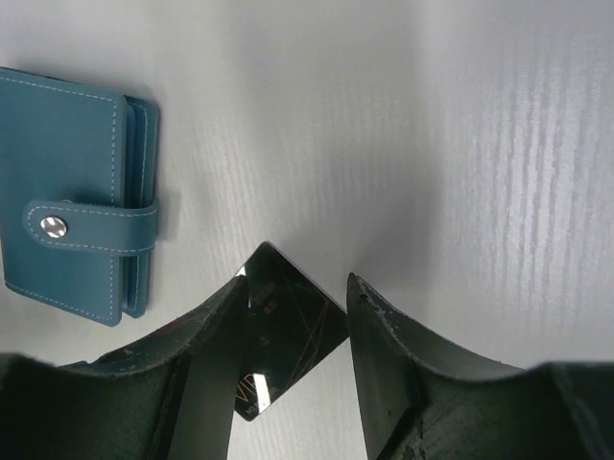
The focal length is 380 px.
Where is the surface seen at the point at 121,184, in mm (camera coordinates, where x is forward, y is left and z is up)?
(150, 75, 20)

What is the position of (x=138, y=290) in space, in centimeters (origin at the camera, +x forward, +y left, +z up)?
(17.5, 7.9, -2.7)

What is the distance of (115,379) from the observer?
42mm

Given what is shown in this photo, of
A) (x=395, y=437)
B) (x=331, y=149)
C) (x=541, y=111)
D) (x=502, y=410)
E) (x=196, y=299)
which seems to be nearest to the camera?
(x=502, y=410)

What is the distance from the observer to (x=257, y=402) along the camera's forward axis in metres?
0.184

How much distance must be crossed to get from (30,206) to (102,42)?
0.073 metres

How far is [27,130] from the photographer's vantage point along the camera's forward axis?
15.5cm

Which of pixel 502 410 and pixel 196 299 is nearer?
pixel 502 410

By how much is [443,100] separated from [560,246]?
0.205 ft

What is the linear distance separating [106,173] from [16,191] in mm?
53

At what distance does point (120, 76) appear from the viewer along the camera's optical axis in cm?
15.5

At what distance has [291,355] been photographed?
0.170 meters

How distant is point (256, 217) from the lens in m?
0.155

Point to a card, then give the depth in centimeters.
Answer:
(288,331), 16.7 centimeters

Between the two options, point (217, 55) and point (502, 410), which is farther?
point (217, 55)

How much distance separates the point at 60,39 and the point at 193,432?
17.1cm

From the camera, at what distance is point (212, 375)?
87 mm

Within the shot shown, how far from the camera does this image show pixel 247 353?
17.7 centimetres
